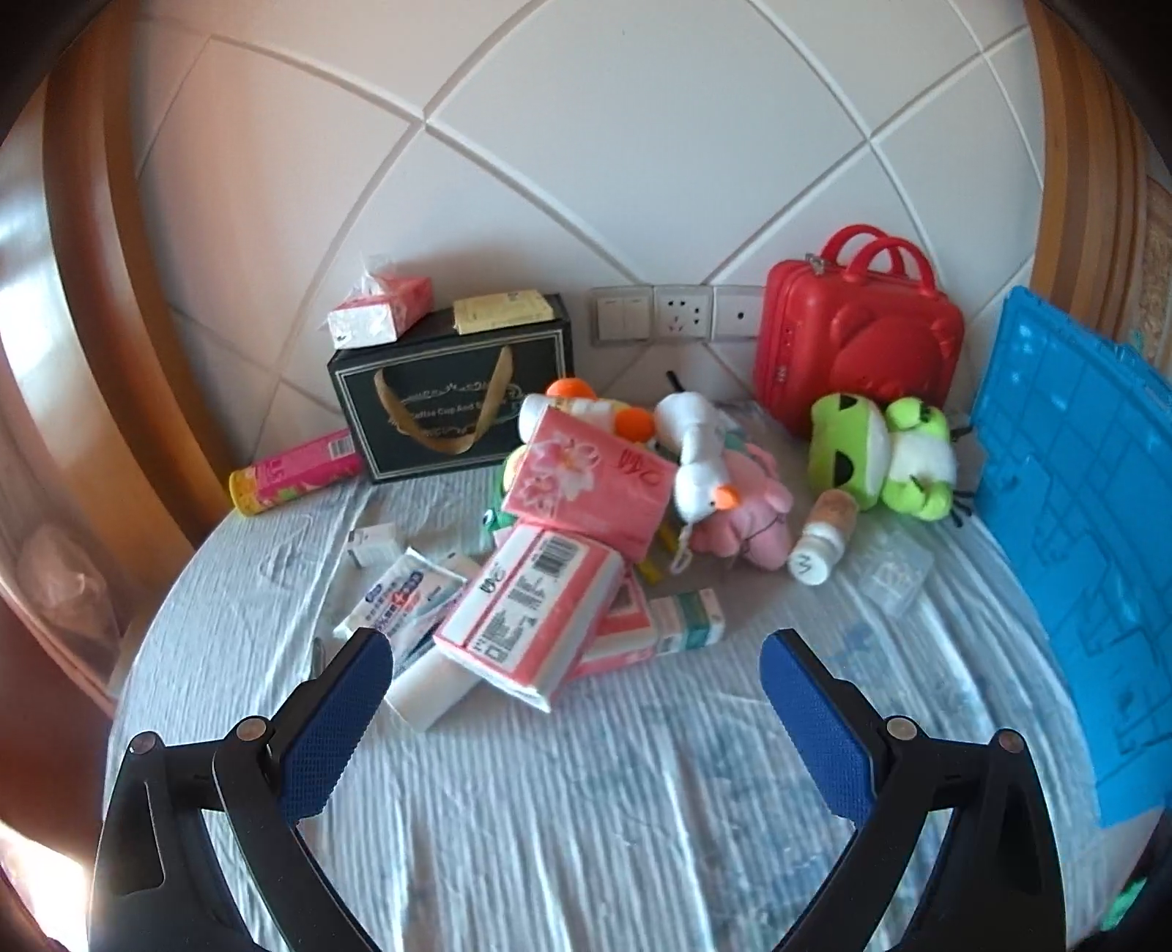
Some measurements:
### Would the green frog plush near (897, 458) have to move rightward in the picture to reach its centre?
no

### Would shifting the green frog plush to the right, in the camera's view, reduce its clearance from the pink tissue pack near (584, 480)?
no

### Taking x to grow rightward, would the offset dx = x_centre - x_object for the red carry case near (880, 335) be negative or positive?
negative

